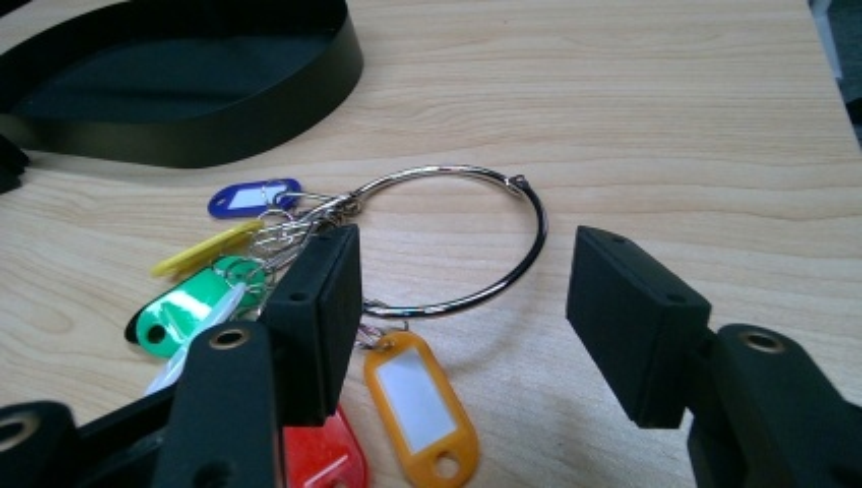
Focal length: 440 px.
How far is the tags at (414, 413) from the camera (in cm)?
12.1
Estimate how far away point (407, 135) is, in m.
0.216
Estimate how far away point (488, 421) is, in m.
0.122
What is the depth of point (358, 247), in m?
0.108
